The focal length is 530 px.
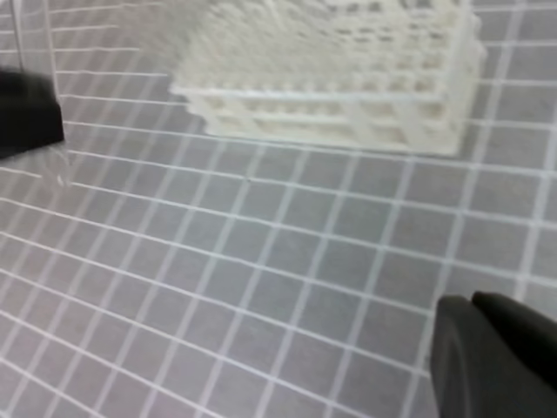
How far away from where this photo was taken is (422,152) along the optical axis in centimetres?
40.3

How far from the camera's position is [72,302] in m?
0.485

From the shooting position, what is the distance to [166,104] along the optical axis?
555 mm

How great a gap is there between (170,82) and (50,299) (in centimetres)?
25.3

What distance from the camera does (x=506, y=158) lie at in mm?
373

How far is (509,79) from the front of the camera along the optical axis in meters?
0.400

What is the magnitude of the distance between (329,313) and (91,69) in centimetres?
44.8

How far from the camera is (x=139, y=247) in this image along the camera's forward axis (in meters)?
0.481

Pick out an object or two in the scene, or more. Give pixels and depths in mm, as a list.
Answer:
- holder (348, 97): 373 mm

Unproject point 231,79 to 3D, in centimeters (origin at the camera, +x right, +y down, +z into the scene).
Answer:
(-3.1, -12.0, 43.9)

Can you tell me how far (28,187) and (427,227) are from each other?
43.7 centimetres

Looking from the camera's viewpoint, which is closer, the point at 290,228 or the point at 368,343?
the point at 368,343

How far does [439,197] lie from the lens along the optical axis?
38.1 cm

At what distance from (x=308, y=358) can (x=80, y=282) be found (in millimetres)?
240

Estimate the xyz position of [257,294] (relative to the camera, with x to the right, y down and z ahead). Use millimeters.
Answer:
(-9, 54, 408)

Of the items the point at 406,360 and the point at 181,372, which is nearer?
the point at 406,360

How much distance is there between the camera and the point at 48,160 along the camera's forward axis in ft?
1.961

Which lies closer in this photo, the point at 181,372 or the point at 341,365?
the point at 341,365
